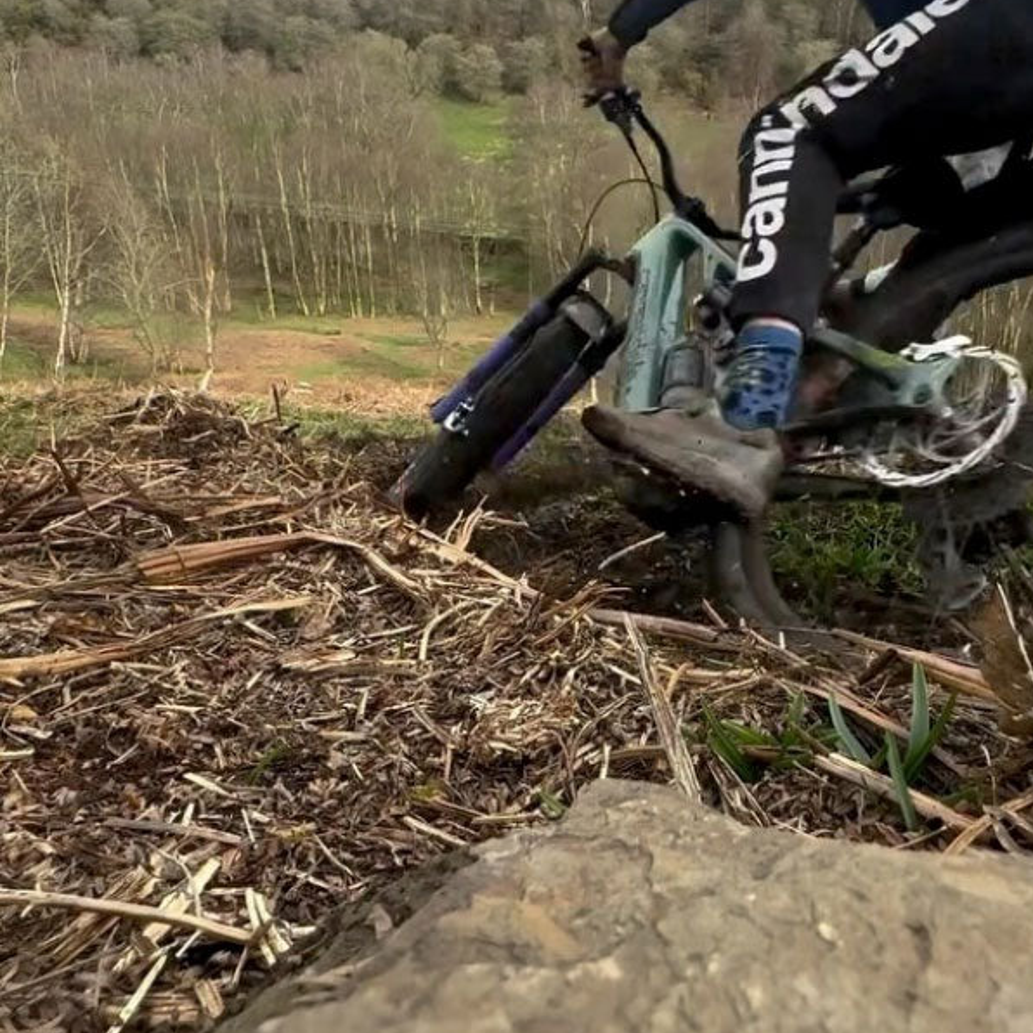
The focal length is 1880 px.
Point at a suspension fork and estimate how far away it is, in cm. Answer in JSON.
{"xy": [520, 335], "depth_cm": 310.0}
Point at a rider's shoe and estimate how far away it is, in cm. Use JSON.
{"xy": [695, 451], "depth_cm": 237.5}
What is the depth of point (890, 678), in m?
2.059
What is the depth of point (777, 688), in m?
2.105
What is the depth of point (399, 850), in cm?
194.8
